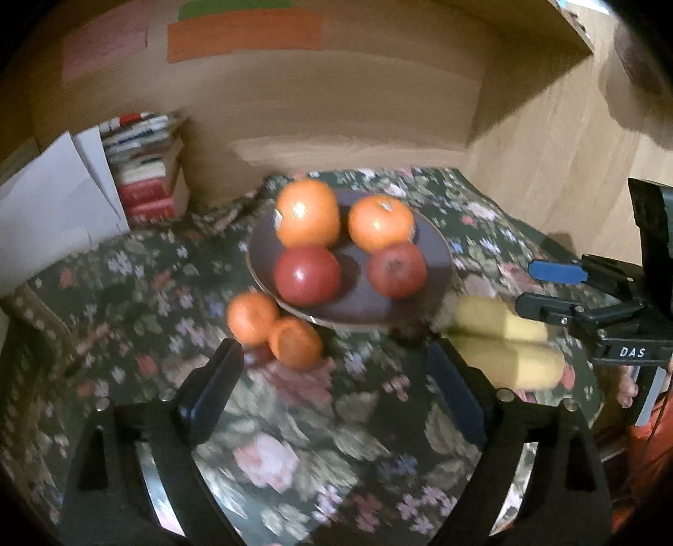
<question>The spot at (211,258) from the spot at (233,331), distance? Give it in millimeters. Digits only.</question>
<answer>102</answer>
<question>What's nearer the camera in this picture, the spot at (499,357) or the spot at (218,202)?</question>
<answer>spot at (499,357)</answer>
<question>Give me the range from the camera to the spot at (211,258). Give it in millimeters. Digits only.</question>
<answer>233</answer>
<question>Is the spot at (183,344) less than 74 mm away from where the picture was taken?</question>
<answer>No.</answer>
<question>The spot at (414,163) is less than 200 mm from camera, true?</question>
<answer>No.</answer>
